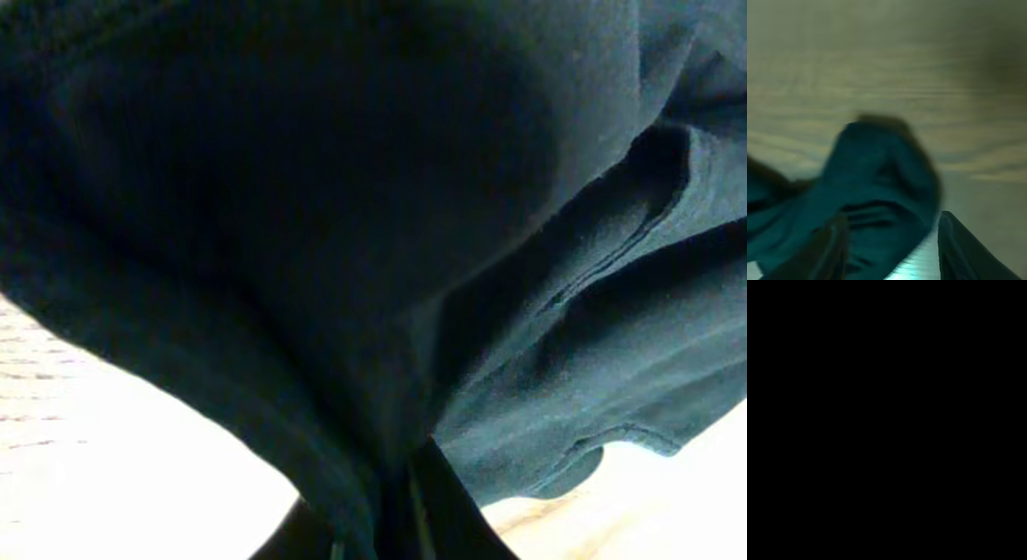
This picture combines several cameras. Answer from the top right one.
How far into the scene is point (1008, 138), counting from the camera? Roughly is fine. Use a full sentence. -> The image puts point (1008, 138) at a depth of 24cm.
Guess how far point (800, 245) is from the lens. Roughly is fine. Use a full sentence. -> From where the picture was taken, point (800, 245) is about 27cm away.
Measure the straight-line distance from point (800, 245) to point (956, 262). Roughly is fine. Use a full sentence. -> Going straight from point (800, 245) to point (956, 262) covers 24cm.
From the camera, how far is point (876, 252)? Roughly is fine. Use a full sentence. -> The camera sees point (876, 252) at a depth of 25cm.
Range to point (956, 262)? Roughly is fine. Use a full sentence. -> The camera is separated from point (956, 262) by 7cm.
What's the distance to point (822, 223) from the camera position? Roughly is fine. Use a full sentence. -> Measured from the camera, point (822, 223) is 26cm away.
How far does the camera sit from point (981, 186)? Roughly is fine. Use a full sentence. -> Relative to the camera, point (981, 186) sits at a depth of 25cm.
